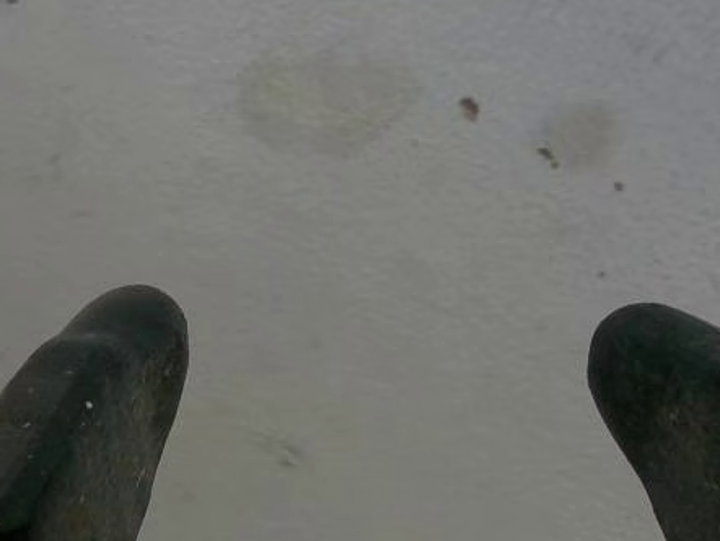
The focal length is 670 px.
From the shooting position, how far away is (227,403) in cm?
33.0

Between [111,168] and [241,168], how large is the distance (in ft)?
0.228

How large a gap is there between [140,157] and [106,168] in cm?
2.1

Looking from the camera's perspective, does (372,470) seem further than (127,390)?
Yes

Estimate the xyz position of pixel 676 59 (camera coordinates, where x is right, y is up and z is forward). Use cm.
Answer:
(10.5, 7.0, 22.0)

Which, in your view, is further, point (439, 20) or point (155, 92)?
point (155, 92)

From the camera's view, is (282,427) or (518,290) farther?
(282,427)

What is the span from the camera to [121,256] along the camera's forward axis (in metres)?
0.325

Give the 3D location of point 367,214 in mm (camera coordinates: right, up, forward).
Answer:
(3, 23, 277)

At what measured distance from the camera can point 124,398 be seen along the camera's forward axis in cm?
7.4

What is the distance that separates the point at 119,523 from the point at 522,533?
0.251 metres

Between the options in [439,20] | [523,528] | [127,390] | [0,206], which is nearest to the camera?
[127,390]

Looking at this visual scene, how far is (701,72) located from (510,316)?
0.110 meters

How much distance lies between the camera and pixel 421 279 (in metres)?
0.276

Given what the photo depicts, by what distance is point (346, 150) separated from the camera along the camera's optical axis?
0.272 metres

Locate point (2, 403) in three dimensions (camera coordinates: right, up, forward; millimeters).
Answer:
(-37, -14, 67)

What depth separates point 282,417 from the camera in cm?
32.1

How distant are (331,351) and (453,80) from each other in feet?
0.423

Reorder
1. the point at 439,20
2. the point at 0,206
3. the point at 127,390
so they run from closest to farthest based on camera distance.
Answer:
the point at 127,390
the point at 439,20
the point at 0,206

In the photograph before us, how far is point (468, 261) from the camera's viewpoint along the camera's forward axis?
26.7cm

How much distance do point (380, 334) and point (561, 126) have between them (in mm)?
114

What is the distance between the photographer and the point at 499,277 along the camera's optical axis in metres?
0.264

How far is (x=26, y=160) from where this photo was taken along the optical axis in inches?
12.87
